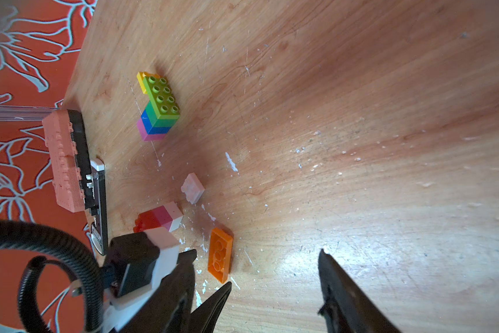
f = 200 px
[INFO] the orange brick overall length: 70 mm.
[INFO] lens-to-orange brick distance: 263 mm.
